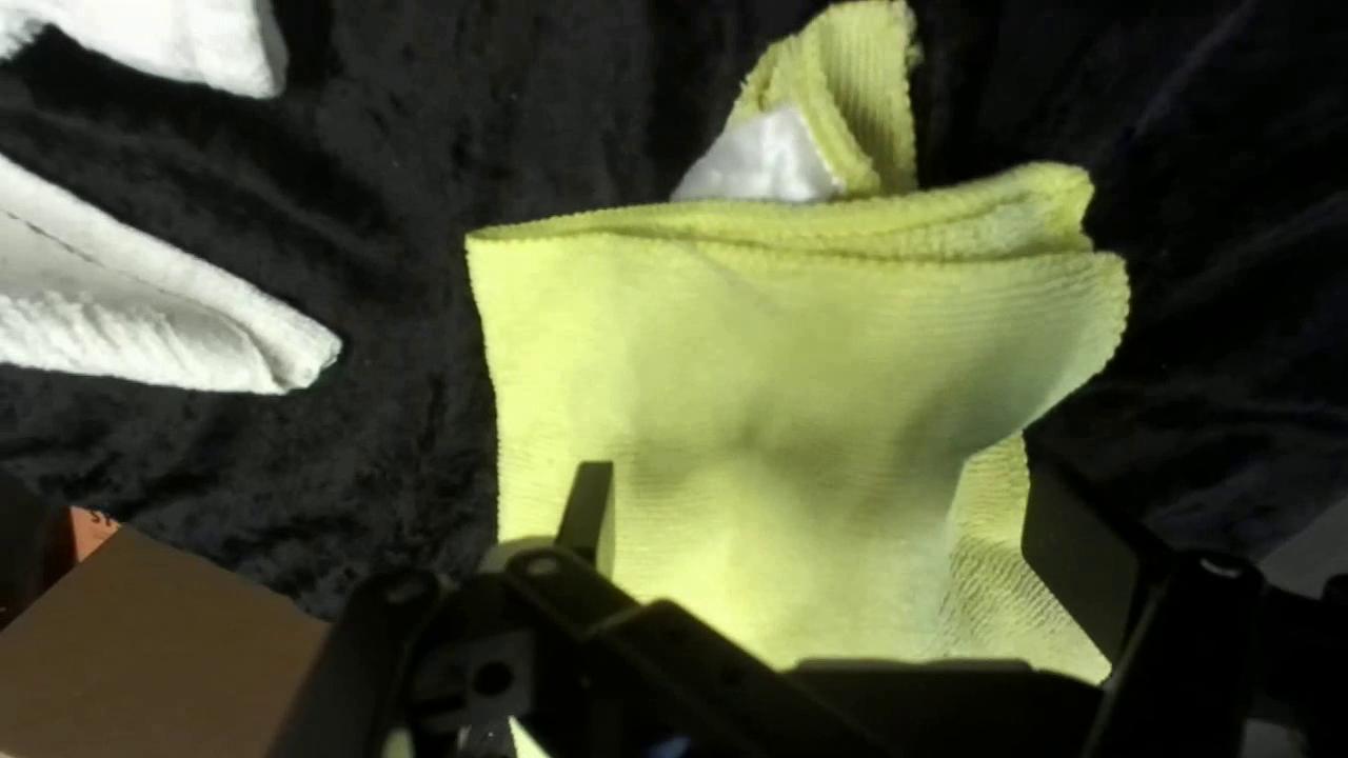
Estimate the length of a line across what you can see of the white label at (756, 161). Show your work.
Actual span ≈ 1.5 cm
Edge pixels: (756, 200), (757, 117)
Span in the image = sqrt((757 - 756)^2 + (200 - 117)^2) = 83 px
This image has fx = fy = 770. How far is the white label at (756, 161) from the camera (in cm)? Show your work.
Distance from the camera = focal length * actual span / span in the image = 770 * 1.5 / 83 = 13.9 cm
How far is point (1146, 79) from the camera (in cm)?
14.9
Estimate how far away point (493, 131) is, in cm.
17.3
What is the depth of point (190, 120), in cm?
18.1
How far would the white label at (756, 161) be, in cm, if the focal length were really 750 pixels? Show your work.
Distance from the camera = focal length * actual span / span in the image = 750 * 1.5 / 83 = 13.6 cm
